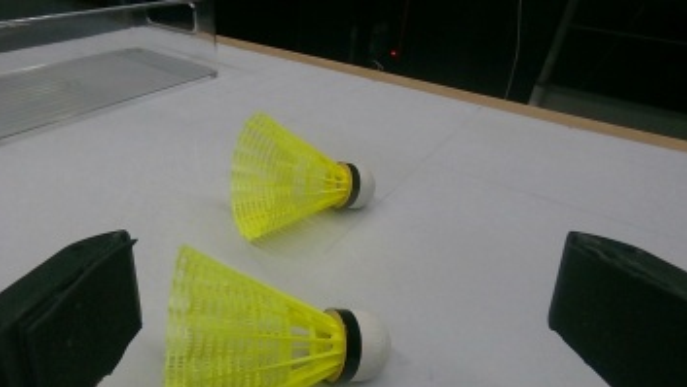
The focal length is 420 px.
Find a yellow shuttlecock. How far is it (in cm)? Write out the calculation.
Location: (290, 181)
Opposite edges: (269, 233), (314, 149)
Apparent size = √((314 − 269)² + (233 − 149)²) = 95 px
Actual size ≈ 5.0 cm
Depth = focal length × actual size / apparent size = 420 × 5.0 / 95 = 22.1 cm
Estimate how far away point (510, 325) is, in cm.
18.8
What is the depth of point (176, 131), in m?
0.334
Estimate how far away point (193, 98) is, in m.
0.396
